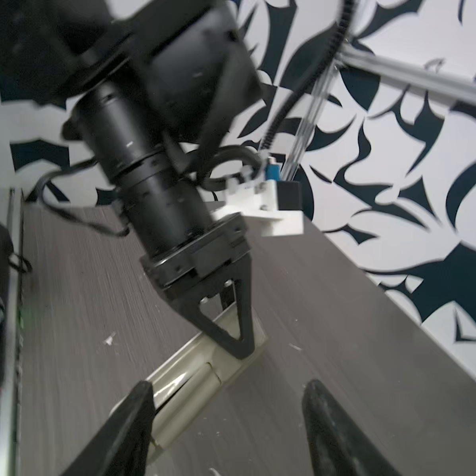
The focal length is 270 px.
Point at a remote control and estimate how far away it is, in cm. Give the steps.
Position in the image: (192, 379)
Endpoints: (170, 356), (212, 397)
Size in pixels = sqrt((212 - 170)**2 + (397 - 356)**2) = 59 px
Real size ~ 4.3 cm
Distance = focal length * real size / size in pixels = 270 * 4.3 / 59 = 19.7 cm
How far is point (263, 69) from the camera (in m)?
0.691
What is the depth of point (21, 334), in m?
0.351
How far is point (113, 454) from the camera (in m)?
0.063
